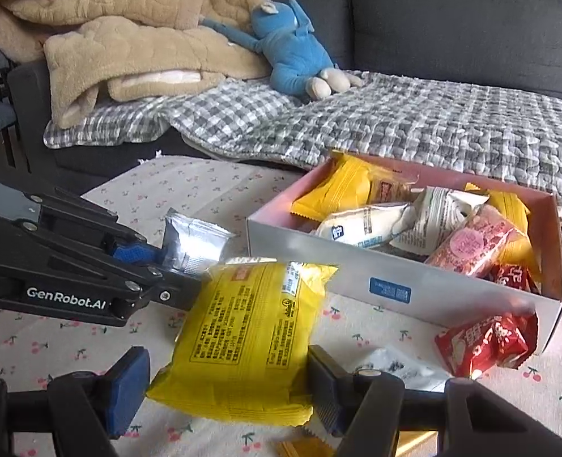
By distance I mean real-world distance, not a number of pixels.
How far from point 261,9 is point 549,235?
811 mm

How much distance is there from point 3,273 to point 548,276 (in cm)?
36.9

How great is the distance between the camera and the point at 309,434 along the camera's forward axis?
0.216m

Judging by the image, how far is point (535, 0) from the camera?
73.5cm

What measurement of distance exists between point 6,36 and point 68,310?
1.085 metres

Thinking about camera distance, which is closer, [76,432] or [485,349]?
[76,432]

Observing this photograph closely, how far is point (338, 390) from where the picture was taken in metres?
0.101

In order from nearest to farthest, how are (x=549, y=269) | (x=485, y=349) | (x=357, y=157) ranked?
(x=485, y=349)
(x=549, y=269)
(x=357, y=157)

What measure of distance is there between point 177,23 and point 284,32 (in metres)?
0.267

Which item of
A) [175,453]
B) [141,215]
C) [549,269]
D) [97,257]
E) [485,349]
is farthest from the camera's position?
[141,215]

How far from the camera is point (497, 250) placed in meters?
0.295

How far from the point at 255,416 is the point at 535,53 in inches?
37.87

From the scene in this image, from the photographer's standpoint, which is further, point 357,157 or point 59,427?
point 357,157

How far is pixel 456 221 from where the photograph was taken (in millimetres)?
348

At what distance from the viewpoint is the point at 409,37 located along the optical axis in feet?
2.873

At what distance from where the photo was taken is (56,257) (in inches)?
5.86

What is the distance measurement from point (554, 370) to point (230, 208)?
37.2 centimetres

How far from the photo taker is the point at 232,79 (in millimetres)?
897

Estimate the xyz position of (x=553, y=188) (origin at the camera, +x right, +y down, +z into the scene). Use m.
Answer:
(0.307, -0.049, 0.398)

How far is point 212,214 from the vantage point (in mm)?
475

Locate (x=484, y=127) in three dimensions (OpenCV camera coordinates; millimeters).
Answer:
(271, -135, 499)

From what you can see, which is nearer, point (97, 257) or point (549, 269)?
point (97, 257)

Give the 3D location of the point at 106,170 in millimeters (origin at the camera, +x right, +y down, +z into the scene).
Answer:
(-364, -127, 833)
